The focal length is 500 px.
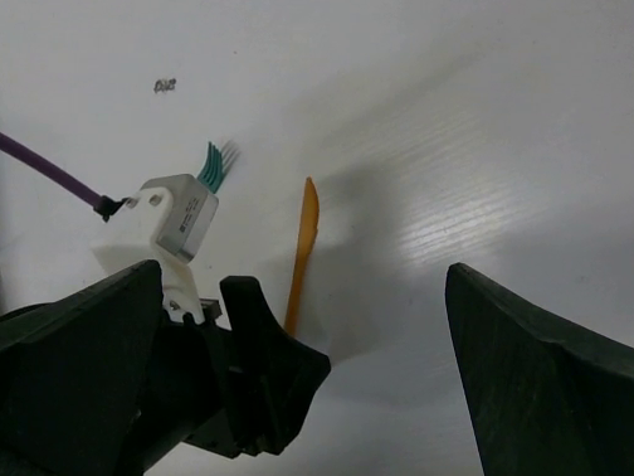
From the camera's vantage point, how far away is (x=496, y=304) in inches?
4.23

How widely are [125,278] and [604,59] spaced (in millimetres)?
257

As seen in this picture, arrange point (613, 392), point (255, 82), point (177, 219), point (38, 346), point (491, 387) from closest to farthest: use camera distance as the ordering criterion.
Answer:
point (613, 392)
point (38, 346)
point (491, 387)
point (177, 219)
point (255, 82)

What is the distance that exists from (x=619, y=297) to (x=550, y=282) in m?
0.034

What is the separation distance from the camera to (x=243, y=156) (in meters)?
0.389

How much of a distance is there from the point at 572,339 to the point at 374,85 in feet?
0.870

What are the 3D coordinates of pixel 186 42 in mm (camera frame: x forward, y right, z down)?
(420, -113, -170)

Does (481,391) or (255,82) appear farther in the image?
(255,82)

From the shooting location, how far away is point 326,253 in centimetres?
35.1

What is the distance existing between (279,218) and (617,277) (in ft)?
0.725

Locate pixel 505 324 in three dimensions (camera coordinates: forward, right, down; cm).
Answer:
(10.1, 3.8, 1.8)

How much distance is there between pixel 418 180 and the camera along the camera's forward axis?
0.310 metres

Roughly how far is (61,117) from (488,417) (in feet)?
1.815

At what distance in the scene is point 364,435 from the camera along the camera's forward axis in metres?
0.341

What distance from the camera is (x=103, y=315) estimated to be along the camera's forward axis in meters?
0.112

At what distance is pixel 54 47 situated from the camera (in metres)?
0.533

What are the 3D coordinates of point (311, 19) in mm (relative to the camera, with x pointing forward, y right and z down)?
(348, -4, -158)

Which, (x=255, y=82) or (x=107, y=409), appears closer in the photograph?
(x=107, y=409)

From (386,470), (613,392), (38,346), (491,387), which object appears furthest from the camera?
(386,470)

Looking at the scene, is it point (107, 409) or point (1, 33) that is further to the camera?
point (1, 33)

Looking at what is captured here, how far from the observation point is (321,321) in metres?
0.356

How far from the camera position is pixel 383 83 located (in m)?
0.320

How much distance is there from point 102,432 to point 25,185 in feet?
1.833
